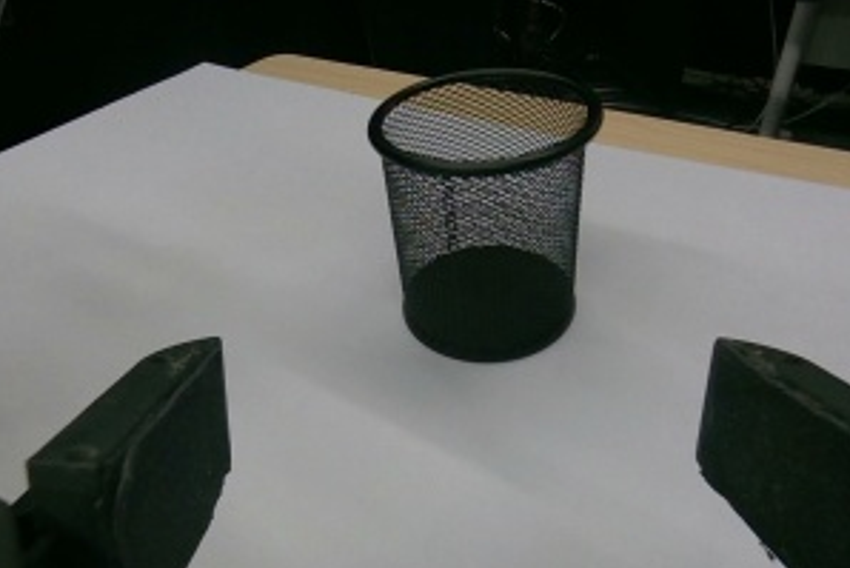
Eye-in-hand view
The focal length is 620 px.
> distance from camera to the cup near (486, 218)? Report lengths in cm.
22.6 cm.
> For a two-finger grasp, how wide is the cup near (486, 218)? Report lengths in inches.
2.9 in.
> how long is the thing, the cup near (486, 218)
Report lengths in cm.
12.7 cm.
